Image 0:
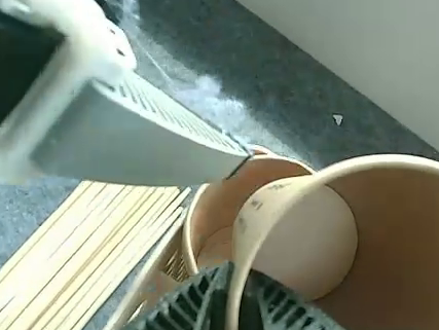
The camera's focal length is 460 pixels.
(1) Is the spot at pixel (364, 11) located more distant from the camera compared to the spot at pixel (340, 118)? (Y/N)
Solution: N.
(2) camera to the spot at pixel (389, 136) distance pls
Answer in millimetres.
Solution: 466 millimeters.
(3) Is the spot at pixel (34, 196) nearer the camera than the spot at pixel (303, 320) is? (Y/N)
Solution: N.
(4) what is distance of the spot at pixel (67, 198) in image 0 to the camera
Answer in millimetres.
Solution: 395 millimeters.
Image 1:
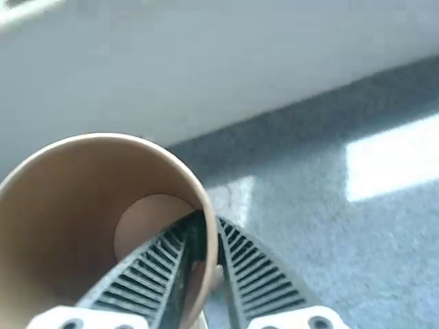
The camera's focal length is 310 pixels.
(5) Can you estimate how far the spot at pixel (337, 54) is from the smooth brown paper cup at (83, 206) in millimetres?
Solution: 419 millimeters.
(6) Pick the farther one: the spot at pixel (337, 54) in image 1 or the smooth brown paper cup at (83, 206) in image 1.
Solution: The spot at pixel (337, 54) in image 1.
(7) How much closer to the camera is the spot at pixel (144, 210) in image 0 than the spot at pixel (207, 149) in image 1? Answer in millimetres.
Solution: 140 millimeters.
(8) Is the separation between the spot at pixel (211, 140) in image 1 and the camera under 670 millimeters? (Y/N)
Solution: Y.
